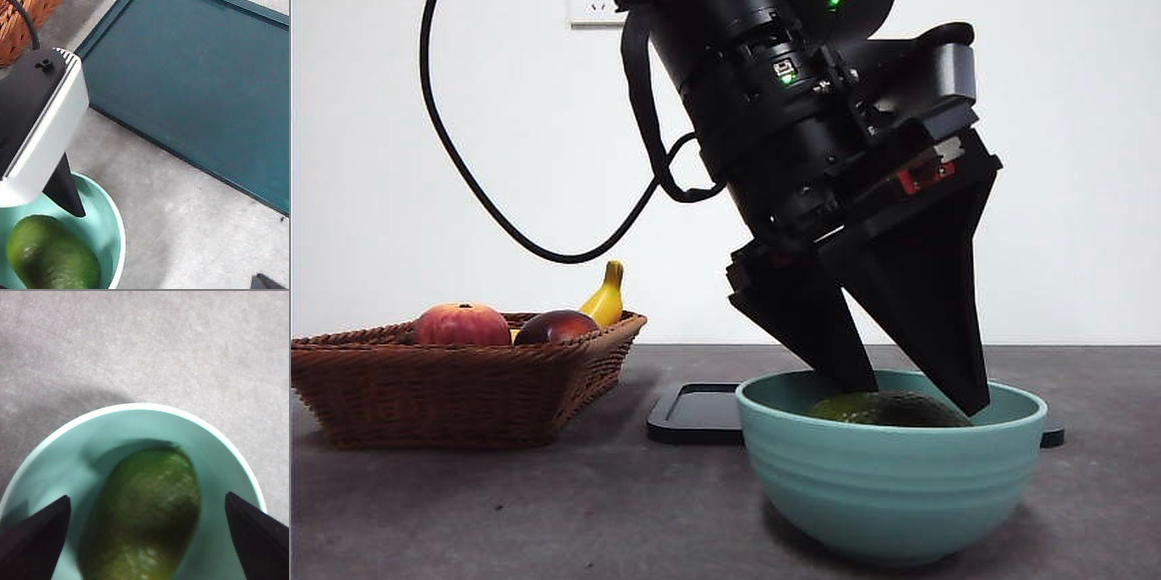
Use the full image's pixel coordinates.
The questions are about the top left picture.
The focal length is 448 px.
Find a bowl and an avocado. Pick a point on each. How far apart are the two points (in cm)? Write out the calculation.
Bowl: pixel (114, 229), depth ≈ 33.0 cm
Avocado: pixel (55, 263), depth ≈ 31.0 cm
Gap across the image ≈ 4.6 cm
Depth gap = 33.0 − 31.0 = 2.0 cm
Distance = √(gap across the image² + depth gap²) = √(4.6² + 2.0²) = 5.0 cm
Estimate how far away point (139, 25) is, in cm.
43.6
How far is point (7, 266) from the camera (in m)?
0.348
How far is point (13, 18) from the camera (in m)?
0.383
